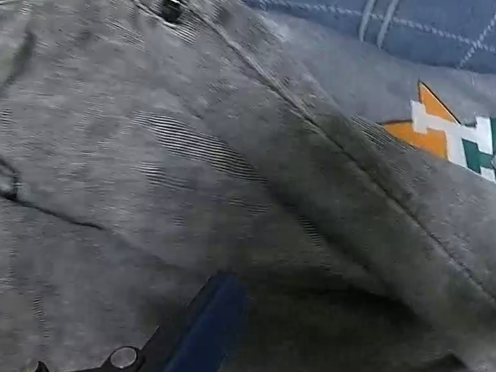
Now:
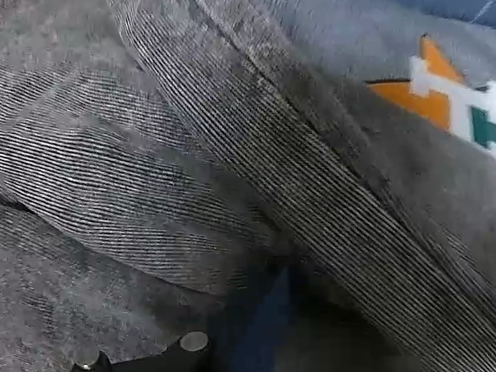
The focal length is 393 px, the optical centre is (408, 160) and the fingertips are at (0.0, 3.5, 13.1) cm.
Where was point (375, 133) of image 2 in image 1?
[398, 163]
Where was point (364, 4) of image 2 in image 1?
[371, 59]
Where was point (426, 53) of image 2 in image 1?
[423, 97]
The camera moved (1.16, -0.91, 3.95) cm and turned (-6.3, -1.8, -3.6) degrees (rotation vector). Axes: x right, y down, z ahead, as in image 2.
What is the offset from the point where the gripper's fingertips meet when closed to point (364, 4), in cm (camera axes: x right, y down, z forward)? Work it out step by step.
Same point in image 1: (371, 59)
Lens distortion: small
Corrected for the turn = (371, 59) rotated by (6.3, 1.8, 3.6) degrees = (390, 10)
Shift in x = 390 - 364 = 26 px
Pixels from centre = 390 - 408 = -18 px
Depth = (focal length · move right - pixels from centre · move ahead) / shift = (393 · 1.16 - (-18) · 3.95) / 26 = (455.88 - (-71.1)) / 26 = 526.98 / 26 = 20.3 cm
Right of the camera ≈ -2.4 cm
Down from the camera ≈ -8.5 cm
Offset = (right, down, depth) - fingertips = (-2.4, -8.5, 20.3) - (0.0, 3.5, 13.1) = (-2.4, -12.0, 7.2) cm
Is that point where the fingertips would close? no
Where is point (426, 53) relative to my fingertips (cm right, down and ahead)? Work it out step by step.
Same point in image 1: (423, 97)
Lens distortion: small
Corrected for the turn = (423, 97) rotated by (6.3, 1.8, 3.6) degrees = (441, 53)
Shift in x = 441 - 426 = 15 px
Pixels from centre = 441 - 408 = 33 px
Depth = (focal length · move right - pixels from centre · move ahead) / shift = (393 · 1.16 - 33 · 3.95) / 15 = (455.88 - 130.35) / 15 = 325.53 / 15 = 21.7 cm
Right of the camera ≈ 1.1 cm
Down from the camera ≈ -6.1 cm
Offset = (right, down, depth) - fingertips = (1.1, -6.1, 21.7) - (0.0, 3.5, 13.1) = (1.1, -9.6, 8.6) cm
Is that point where the fingertips would close? no
